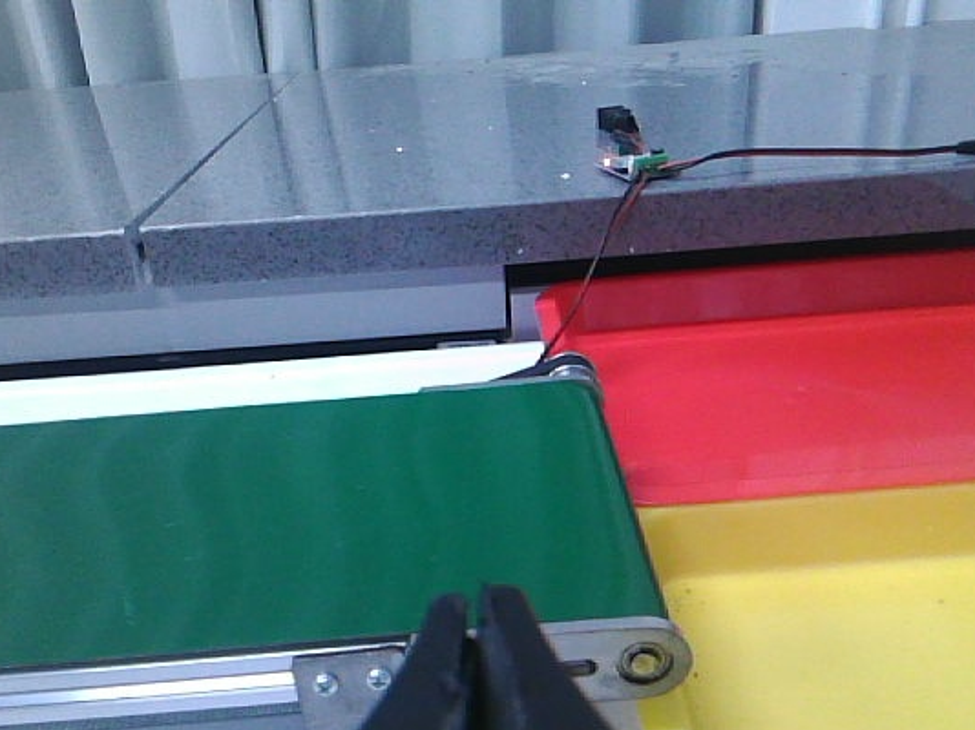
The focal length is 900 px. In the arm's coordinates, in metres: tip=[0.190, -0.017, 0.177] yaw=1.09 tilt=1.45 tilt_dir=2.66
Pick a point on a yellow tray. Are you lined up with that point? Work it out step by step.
Yellow tray: at (864, 721)
Going straight down, the gripper lands: below the image
Offset right in the image ≈ 0.117 m
Offset up in the image ≈ 0.133 m
Image right, in the arm's axes = (cos(yaw), sin(yaw)) = (cos(1.09), sin(1.09)) = (0.462, 0.887)
Image up, in the arm's axes = (-sin(yaw), cos(yaw)) = (-0.887, 0.462)
Move = offset right × image right + offset up × image up = 0.117 × (0.462, 0.887) + 0.133 × (-0.887, 0.462) = (-0.064, 0.165) m
New position = tip + move = (0.190, -0.017) + (-0.064, 0.165) = (0.126, 0.148) m
Distance to move = √((-0.064)² + 0.165²) = 0.177 m
Lined up (within 0.02 m)? 0.177 ≥ 0.02, so no
